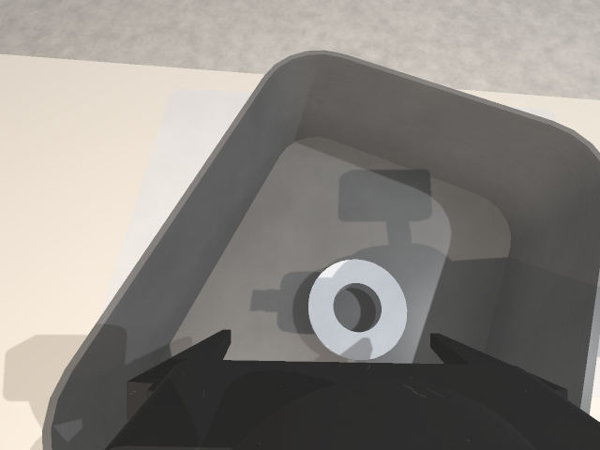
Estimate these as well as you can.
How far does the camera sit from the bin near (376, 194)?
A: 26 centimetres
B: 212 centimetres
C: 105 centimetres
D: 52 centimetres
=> A
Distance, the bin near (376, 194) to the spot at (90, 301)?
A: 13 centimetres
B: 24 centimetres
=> B
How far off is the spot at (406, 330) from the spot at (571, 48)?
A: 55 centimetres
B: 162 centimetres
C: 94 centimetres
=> B
